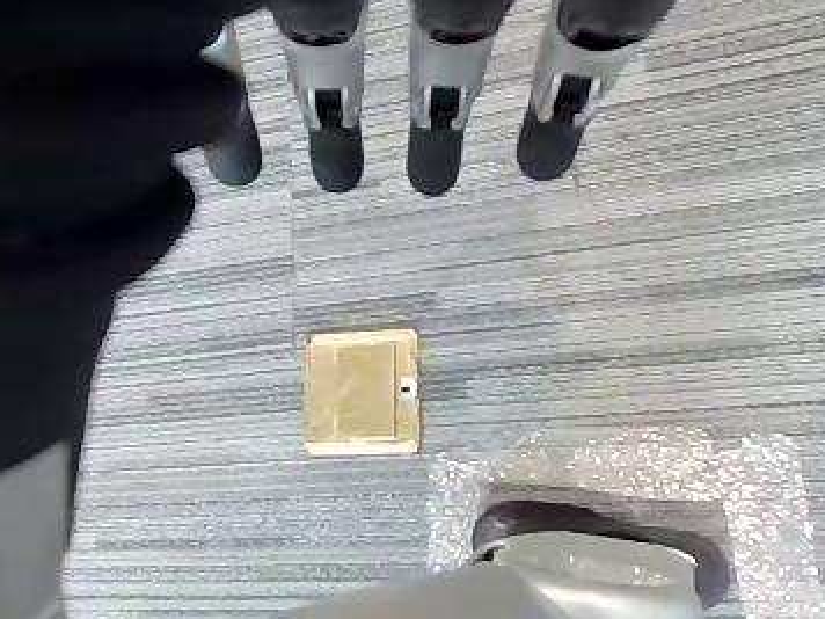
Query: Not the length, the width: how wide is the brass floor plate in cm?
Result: 11.0 centimetres
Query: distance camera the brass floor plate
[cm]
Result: 64.6 centimetres
